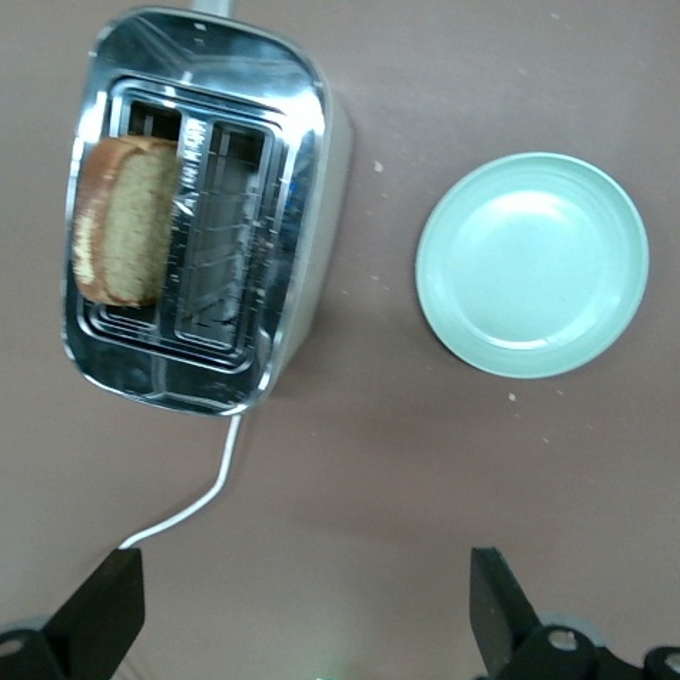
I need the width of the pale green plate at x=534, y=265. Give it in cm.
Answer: About 20.2 cm across.
